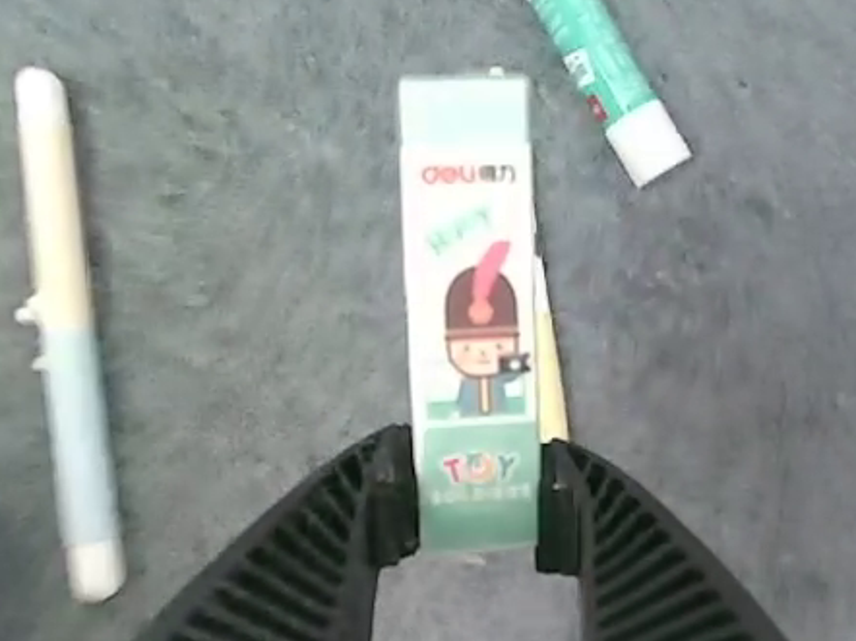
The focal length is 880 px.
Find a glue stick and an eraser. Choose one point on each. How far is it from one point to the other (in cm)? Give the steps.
Glue stick: pixel (599, 53), depth ≈ 28.2 cm
Eraser: pixel (465, 301), depth ≈ 12.6 cm
Difference across the image ≈ 8.8 cm
Depth difference = 28.2 − 12.6 = 15.6 cm
Total distance = √(difference across the image² + depth difference²) = √(8.8² + 15.6²) = 17.9 cm
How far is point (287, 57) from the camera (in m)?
0.27
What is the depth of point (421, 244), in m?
0.12
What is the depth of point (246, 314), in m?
0.26
